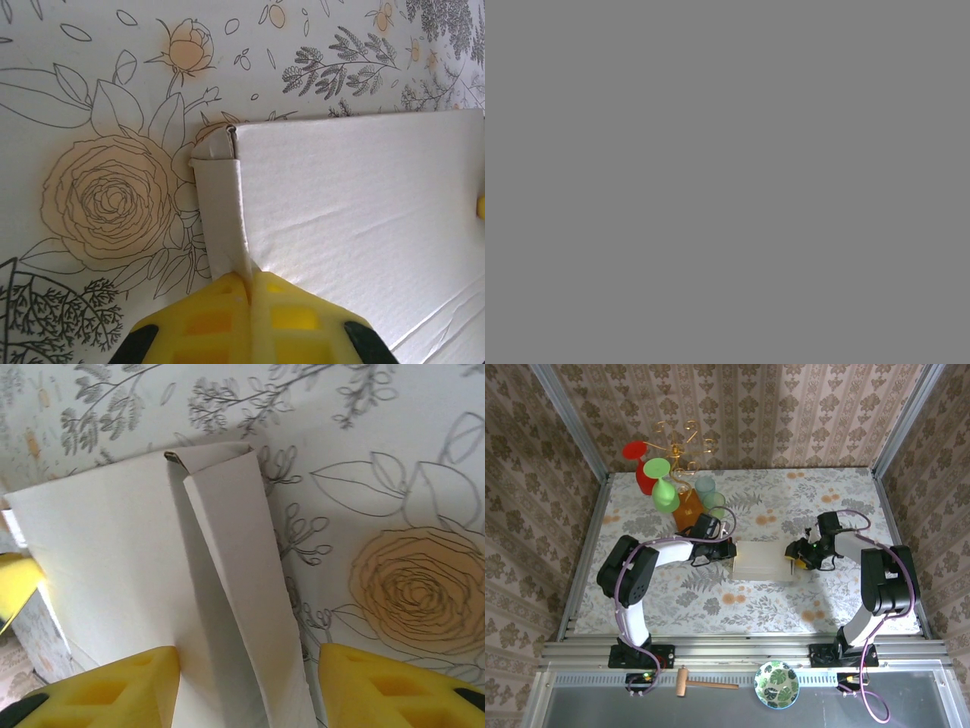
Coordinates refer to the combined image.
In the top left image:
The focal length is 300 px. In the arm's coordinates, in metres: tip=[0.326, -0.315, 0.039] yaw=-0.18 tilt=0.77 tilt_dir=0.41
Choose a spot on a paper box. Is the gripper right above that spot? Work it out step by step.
Paper box: pixel (356, 182)
Spot straight below the gripper: (215, 273)
Gap right in the image ≈ 0.051 m
Gap up in the image ≈ 0.032 m
Image right, in the arm's axes = (cos(yaw), sin(yaw)) = (cos(-0.18), sin(-0.18)) = (0.984, -0.179)
Image up, in the arm's axes = (-sin(yaw), cos(yaw)) = (0.179, 0.984)
Move = gap right · image right + gap up · image up = 0.051 · (0.984, -0.179) + 0.032 · (0.179, 0.984) = (0.056, 0.022) m
Target = tip + move = (0.326, -0.315) + (0.056, 0.022) = (0.382, -0.293) m
Length of the move = √(0.056² + 0.022²) = 0.060 m
Lined up (within 0.02 m)? 0.060 ≥ 0.02, so no
